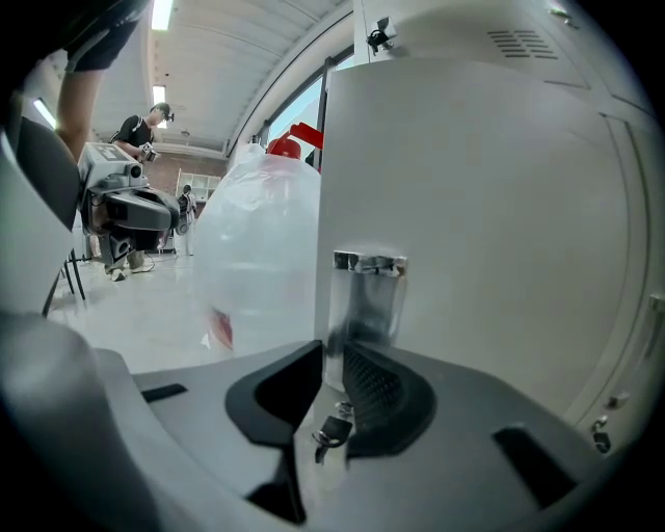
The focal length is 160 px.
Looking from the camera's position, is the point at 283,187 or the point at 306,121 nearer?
the point at 283,187

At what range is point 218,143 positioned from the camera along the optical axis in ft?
9.685

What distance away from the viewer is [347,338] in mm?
98

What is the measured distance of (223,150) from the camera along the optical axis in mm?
3156

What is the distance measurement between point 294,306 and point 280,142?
250 mm

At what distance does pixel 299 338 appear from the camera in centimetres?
17.3

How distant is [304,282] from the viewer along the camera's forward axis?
0.171 meters

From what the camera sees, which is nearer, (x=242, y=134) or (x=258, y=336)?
(x=258, y=336)

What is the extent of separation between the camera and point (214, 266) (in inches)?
6.57

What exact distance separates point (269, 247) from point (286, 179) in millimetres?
85

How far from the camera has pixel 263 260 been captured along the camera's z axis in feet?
0.526

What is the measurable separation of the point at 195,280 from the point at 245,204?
0.447ft

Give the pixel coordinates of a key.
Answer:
(333, 431)

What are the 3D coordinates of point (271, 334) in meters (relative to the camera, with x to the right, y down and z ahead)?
(-0.070, 0.082, 0.169)

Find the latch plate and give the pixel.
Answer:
(369,287)

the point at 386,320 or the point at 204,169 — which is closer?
the point at 386,320

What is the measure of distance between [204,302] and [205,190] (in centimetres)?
443.4

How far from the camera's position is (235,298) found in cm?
16.4

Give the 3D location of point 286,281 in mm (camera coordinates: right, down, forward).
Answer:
(-49, 18, 166)
